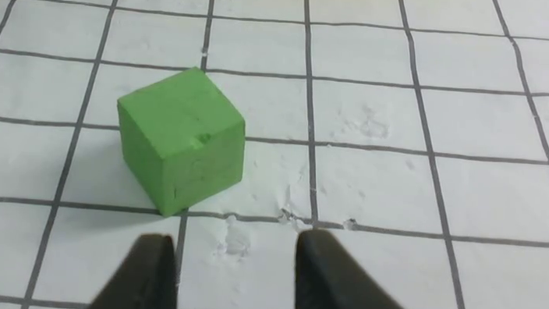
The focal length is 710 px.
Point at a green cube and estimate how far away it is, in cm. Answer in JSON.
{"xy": [182, 125], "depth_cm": 24.4}
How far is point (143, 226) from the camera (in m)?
0.257
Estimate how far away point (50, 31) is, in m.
0.334
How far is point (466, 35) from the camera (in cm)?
34.1
